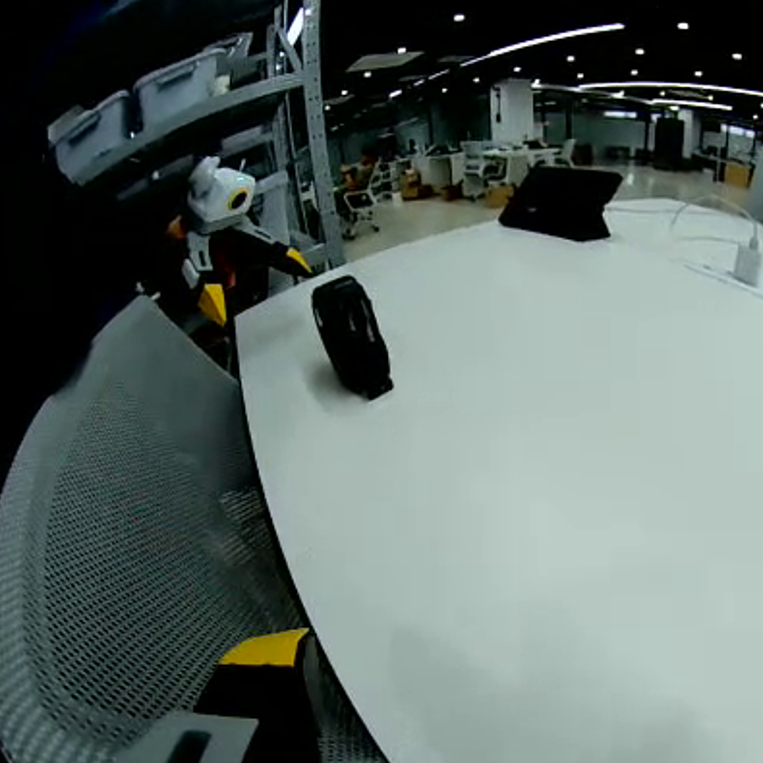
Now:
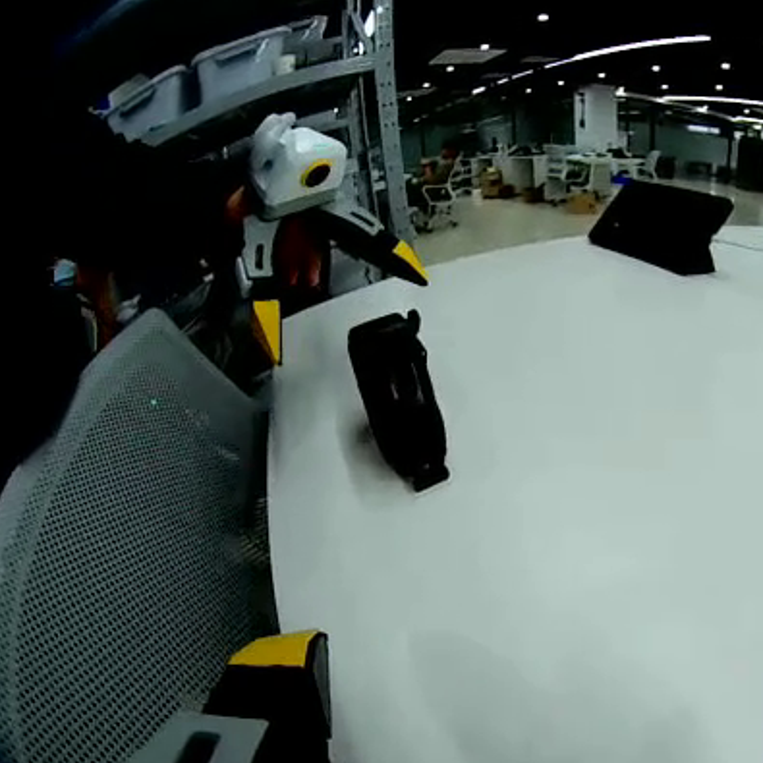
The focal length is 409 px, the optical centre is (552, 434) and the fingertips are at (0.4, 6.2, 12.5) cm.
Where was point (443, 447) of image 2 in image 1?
[388, 370]
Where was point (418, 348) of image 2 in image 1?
[366, 299]
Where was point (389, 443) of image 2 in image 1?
[347, 371]
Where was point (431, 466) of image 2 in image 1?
[380, 382]
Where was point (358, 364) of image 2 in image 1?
[322, 315]
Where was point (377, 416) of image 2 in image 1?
[335, 352]
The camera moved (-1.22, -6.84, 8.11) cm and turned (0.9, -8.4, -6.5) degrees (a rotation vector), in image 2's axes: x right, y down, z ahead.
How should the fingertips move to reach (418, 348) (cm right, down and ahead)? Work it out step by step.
Same point in image 1: (366, 299)
Lens distortion: too large to triangulate
Depth ≈ 24.3 cm
Right of the camera ≈ -8.4 cm
Down from the camera ≈ -5.4 cm
Offset = (right, down, depth) - fingertips = (-8.4, -5.4, 24.3) - (0.4, 6.2, 12.5) = (-8.8, -11.6, 11.8) cm
Between the fingers? no
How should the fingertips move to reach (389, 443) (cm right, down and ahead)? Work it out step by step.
Same point in image 1: (347, 371)
Lens distortion: too large to triangulate
Depth ≈ 24.7 cm
Right of the camera ≈ -10.5 cm
Down from the camera ≈ 0.6 cm
Offset = (right, down, depth) - fingertips = (-10.5, 0.6, 24.7) - (0.4, 6.2, 12.5) = (-10.9, -5.6, 12.2) cm
Between the fingers? no
